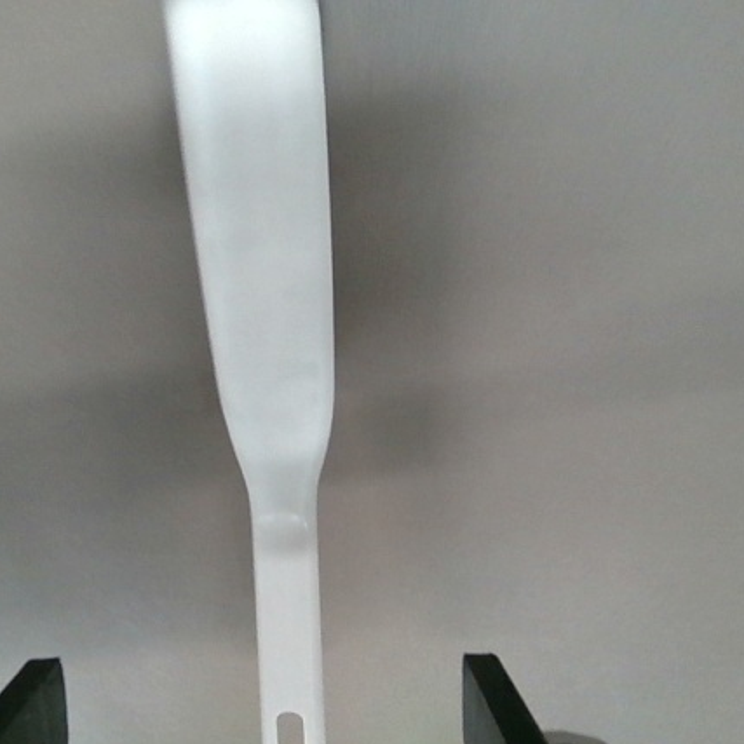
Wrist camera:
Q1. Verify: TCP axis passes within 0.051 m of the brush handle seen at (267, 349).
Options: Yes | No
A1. No

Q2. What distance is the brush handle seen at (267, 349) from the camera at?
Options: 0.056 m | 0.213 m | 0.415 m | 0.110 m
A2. 0.213 m

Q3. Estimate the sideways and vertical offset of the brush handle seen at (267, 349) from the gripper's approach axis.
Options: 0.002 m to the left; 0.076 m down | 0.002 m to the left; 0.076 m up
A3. 0.002 m to the left; 0.076 m up

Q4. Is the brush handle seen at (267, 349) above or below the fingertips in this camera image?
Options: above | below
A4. above

